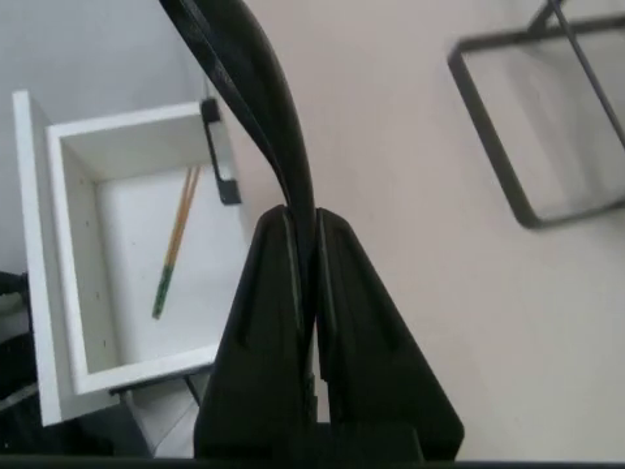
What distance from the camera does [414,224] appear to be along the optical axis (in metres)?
0.261

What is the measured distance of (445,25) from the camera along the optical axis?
31.3 cm

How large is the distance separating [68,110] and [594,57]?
43.82 inches

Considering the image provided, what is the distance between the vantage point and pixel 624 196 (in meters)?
0.305

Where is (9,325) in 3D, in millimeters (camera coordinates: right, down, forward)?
(-533, 160, 700)

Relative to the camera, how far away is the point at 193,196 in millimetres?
656

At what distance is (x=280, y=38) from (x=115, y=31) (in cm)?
108.0

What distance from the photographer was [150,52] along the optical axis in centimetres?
111.3

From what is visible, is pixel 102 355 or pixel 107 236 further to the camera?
pixel 107 236

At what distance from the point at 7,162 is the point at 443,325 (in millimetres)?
1142

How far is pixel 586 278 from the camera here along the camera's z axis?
28.2 centimetres

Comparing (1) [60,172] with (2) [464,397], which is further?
(1) [60,172]

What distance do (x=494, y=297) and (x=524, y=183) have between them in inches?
3.11

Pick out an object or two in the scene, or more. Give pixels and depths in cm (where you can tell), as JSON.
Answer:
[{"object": "spoon", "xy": [250, 97]}, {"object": "open drawer", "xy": [64, 194], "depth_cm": 49.3}]

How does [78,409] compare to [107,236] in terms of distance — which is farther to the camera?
[107,236]

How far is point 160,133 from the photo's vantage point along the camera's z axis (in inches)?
22.17

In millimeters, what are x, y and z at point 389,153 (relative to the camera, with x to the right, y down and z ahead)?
(47, -51, 270)

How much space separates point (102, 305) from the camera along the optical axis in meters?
0.551
